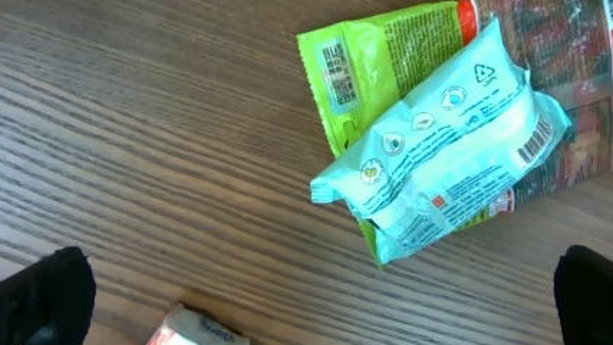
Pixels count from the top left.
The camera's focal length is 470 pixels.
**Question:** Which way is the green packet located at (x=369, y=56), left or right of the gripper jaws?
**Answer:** For the green packet located at (x=369, y=56), it's right.

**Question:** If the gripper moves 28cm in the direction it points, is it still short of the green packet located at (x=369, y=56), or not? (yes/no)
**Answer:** no

